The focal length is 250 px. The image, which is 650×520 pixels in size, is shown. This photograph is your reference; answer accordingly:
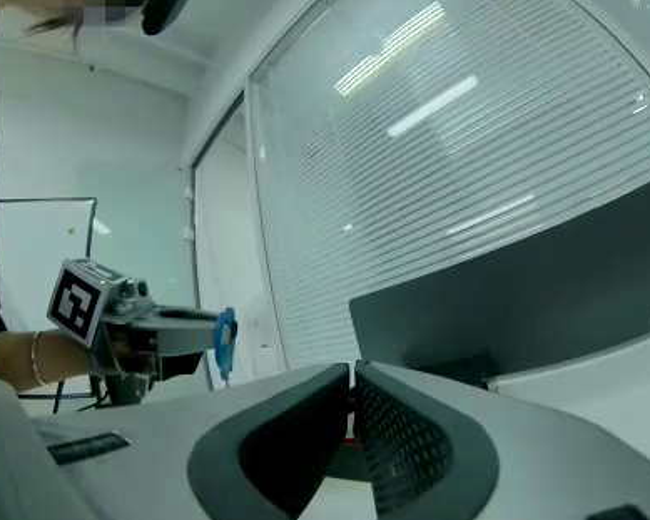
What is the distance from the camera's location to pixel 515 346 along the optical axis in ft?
1.235

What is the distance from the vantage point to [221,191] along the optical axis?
1.645m

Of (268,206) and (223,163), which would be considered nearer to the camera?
(268,206)

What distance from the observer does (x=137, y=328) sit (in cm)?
21.8

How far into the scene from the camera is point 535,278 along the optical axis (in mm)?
354

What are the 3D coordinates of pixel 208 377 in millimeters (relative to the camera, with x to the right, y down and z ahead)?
(-754, 751, 1516)

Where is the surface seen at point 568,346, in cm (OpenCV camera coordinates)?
(40.9, 16.1, 31.0)

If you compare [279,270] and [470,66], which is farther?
[279,270]

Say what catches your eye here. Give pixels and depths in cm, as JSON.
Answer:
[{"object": "dark partition", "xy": [553, 280], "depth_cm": 33.2}]

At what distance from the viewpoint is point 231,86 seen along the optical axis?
1352 mm

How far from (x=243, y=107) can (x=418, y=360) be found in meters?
1.615

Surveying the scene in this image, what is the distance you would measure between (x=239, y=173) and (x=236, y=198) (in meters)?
0.159

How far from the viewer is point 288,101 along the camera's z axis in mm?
972

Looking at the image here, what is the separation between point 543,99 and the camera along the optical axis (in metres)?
0.342

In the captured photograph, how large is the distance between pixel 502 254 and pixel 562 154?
0.236 metres

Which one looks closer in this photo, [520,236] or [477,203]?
[520,236]

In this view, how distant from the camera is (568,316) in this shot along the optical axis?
1.027ft

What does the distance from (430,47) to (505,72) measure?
241mm
